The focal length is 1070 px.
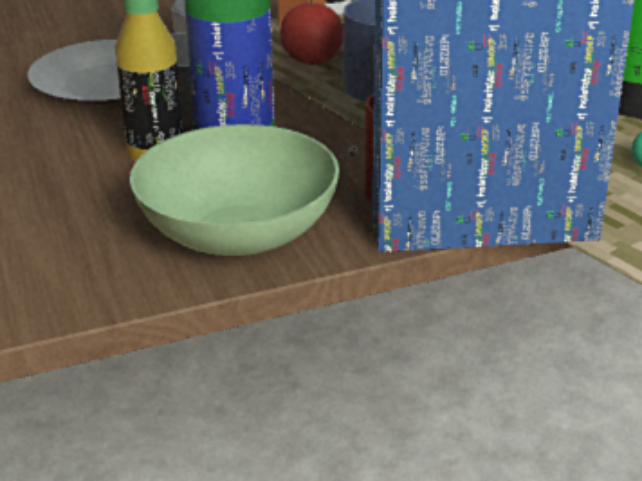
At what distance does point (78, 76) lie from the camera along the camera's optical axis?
1.19 m

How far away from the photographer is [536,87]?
2.686ft

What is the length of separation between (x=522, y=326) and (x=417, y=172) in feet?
4.86

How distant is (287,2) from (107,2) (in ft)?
0.84

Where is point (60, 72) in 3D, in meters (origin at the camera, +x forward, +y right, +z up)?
(1.188, -0.285, 0.184)

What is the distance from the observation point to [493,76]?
0.81 m

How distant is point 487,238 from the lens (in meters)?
0.89

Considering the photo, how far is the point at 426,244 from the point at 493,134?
113 mm

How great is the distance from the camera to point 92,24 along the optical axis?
52.51 inches

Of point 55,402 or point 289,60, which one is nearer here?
point 289,60

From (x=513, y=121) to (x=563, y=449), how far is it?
126.0 centimetres

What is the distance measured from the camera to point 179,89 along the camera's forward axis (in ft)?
3.45

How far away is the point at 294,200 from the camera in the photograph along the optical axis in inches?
37.16

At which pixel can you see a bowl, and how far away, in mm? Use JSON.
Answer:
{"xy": [235, 188], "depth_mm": 966}

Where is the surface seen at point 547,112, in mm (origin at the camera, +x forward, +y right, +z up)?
(831, 179, 101)

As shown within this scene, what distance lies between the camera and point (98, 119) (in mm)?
1109
